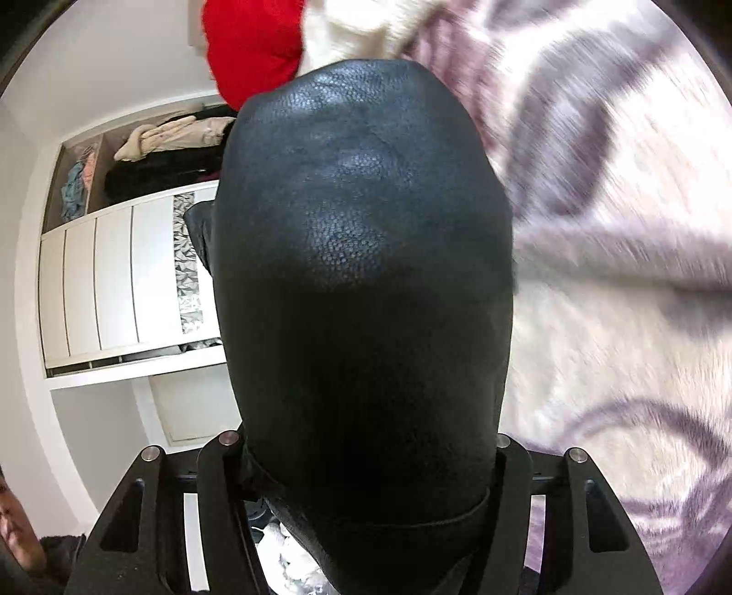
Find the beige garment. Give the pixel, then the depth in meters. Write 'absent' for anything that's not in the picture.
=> 169,135, 1.46 metres
